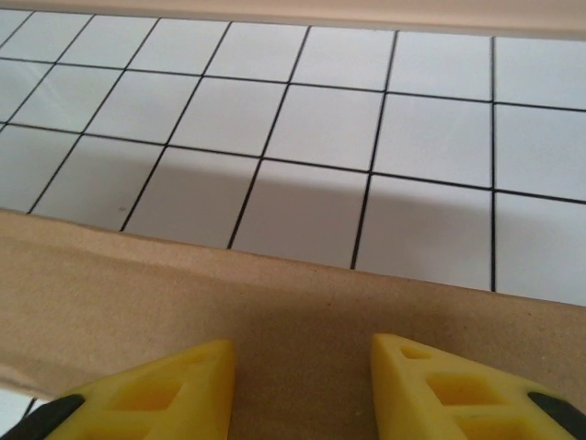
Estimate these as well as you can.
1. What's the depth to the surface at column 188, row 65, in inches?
16
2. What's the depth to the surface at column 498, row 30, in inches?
15
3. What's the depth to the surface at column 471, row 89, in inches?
14
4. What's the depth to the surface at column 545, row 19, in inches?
15
